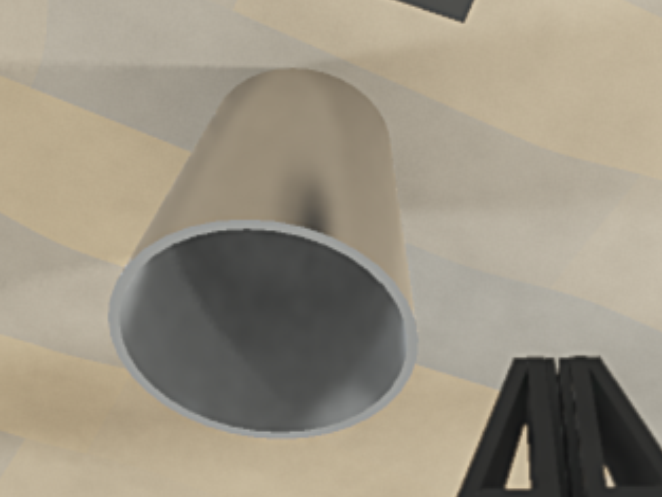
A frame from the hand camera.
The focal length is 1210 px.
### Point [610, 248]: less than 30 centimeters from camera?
No.

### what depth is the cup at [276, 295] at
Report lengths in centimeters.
The camera's distance to the cup at [276, 295] comes out to 38.9 centimeters.

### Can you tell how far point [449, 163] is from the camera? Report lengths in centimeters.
The camera depth at point [449, 163] is 39.7 centimeters.

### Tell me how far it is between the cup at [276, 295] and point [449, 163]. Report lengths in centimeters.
The distance of the cup at [276, 295] from point [449, 163] is about 7.1 centimeters.

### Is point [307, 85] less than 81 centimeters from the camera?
Yes.

